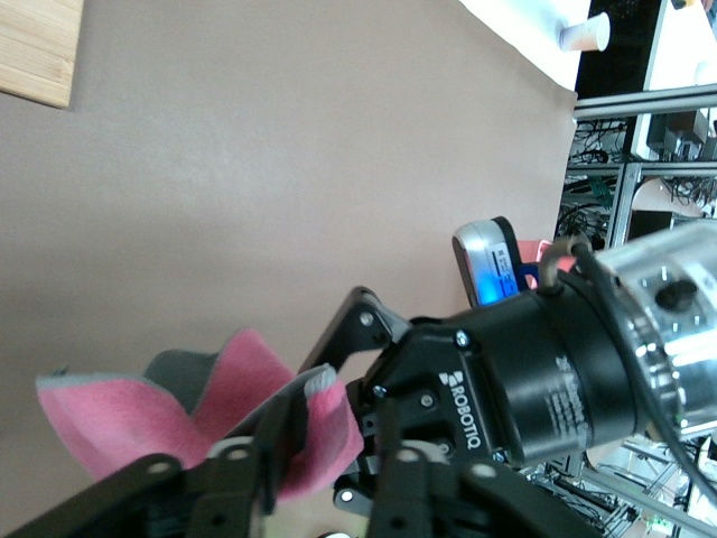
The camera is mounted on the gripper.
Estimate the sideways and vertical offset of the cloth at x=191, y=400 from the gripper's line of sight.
0.062 meters to the left and 0.007 meters up in the gripper frame.

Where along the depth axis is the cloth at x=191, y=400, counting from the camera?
The depth is 0.183 meters.

